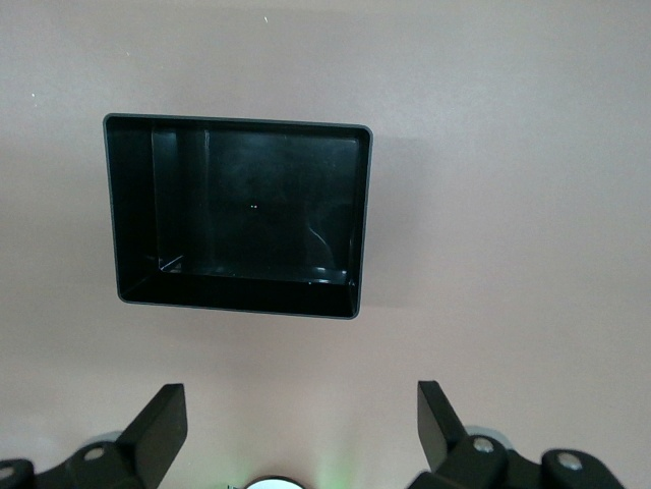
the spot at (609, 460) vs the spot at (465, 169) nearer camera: the spot at (465, 169)
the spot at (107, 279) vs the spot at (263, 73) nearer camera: the spot at (263, 73)
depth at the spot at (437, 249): 580 mm
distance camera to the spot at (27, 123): 572 mm
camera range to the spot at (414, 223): 572 mm
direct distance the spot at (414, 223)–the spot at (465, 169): 102 mm
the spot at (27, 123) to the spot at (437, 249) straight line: 629 mm
